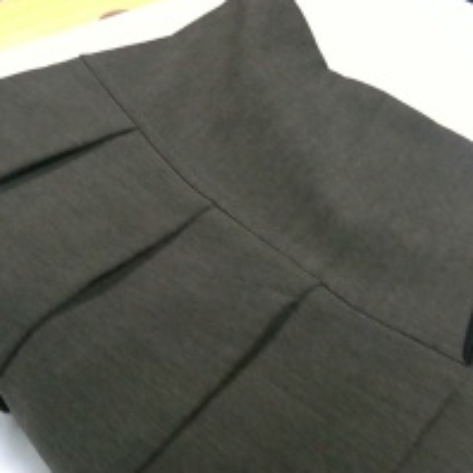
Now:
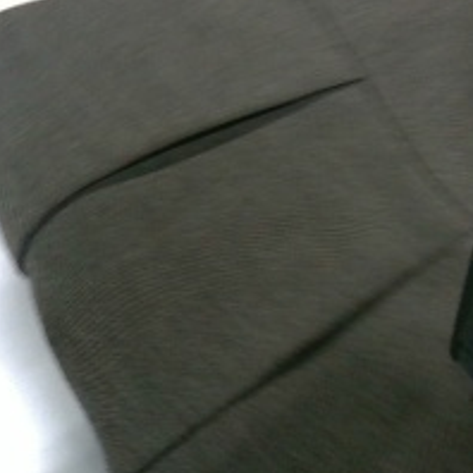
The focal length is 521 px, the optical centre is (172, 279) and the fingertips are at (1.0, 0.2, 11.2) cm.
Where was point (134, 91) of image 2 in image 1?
out of view
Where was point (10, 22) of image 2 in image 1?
out of view
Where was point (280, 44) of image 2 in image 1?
[81, 112]
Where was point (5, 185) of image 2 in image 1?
out of view
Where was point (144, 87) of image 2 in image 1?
out of view
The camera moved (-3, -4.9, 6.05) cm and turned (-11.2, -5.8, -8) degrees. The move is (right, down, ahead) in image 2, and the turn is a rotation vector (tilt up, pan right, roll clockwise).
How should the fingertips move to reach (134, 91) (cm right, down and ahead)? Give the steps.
In image 1: out of view, so can't triangulate
Estimated depth ≈ 12.0 cm
Right of the camera = (x − centre x) × depth ÷ focal length = (134 − 172) × 12.0 ÷ 521 = -0.9 cm
Down from the camera = (y − centre y) × depth ÷ focal length = (91 − 279) × 12.0 ÷ 521 = -4.3 cm
From the fingertips = (right, down, depth) − fingertips = (-0.9, -4.3, 12.0) − (1.0, 0.2, 11.2) = (-1.9, -4.5, 0.8) cm
Would closing now pinch that exact spot? no
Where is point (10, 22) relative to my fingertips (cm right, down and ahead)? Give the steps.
In image 1: out of view, so can't triangulate
Estimated depth ≈ 13.2 cm
Right of the camera = (x − centre x) × depth ÷ focal length = (10 − 172) × 13.2 ÷ 521 = -4.1 cm
Down from the camera = (y − centre y) × depth ÷ focal length = (22 − 279) × 13.2 ÷ 521 = -6.5 cm
From the fingertips = (right, down, depth) − fingertips = (-4.1, -6.5, 13.2) − (1.0, 0.2, 11.2) = (-5.1, -6.7, 2.0) cm
Would closing now pinch that exact spot? no
